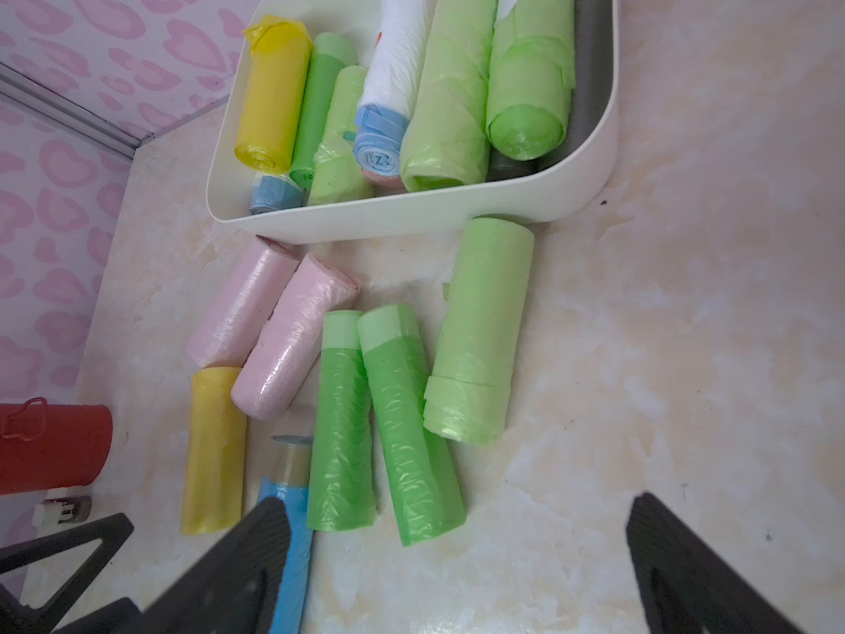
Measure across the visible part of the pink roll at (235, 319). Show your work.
Physical size ≈ 12.8 cm
Edges: (206, 367), (281, 245)
Size in pixels = √((281 - 206)² + (367 - 245)²) = 143 px
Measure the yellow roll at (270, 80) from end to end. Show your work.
Physical size ≈ 13.3 cm
Edges: (255, 168), (282, 18)
Size in pixels = √((282 - 255)² + (168 - 18)²) = 152 px
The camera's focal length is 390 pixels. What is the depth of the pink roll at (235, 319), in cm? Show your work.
Depth = focal length × physical size / size in pixels = 390 × 12.8 / 143 = 34.9 cm
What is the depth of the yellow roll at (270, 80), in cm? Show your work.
Depth = focal length × physical size / size in pixels = 390 × 13.3 / 152 = 34.1 cm
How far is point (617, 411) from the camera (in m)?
0.240
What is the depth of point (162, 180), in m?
0.586
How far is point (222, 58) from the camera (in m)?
0.529
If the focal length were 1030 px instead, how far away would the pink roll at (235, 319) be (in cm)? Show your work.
Depth = focal length × physical size / size in pixels = 1030 × 12.8 / 143 = 92.2 cm
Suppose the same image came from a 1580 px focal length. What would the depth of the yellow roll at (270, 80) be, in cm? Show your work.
Depth = focal length × physical size / size in pixels = 1580 × 13.3 / 152 = 138.2 cm
